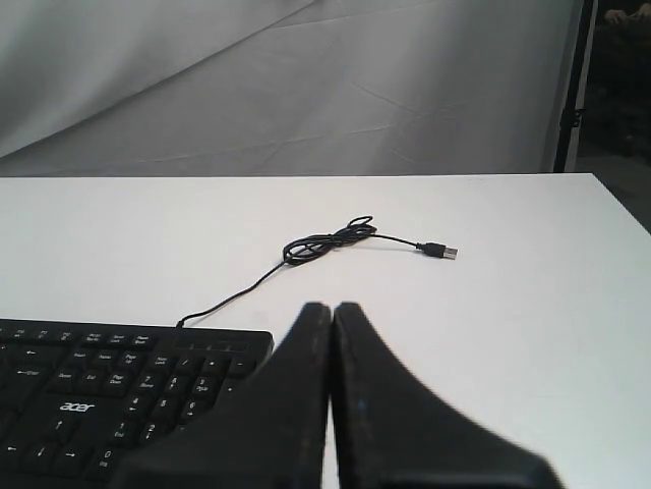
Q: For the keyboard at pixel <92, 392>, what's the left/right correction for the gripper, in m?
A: Estimate: 0.157 meters to the left.
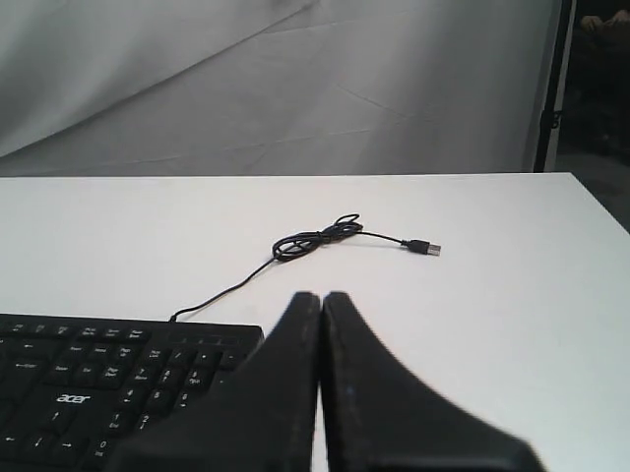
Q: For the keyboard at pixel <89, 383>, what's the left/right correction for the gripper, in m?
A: Estimate: 0.157 meters to the left.
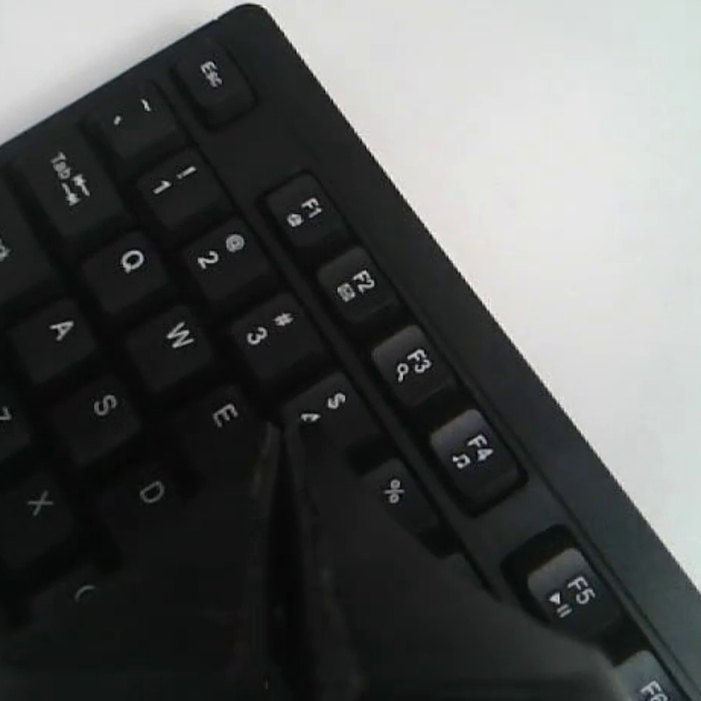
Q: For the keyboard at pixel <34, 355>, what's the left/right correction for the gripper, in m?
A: Estimate: 0.048 meters to the left.
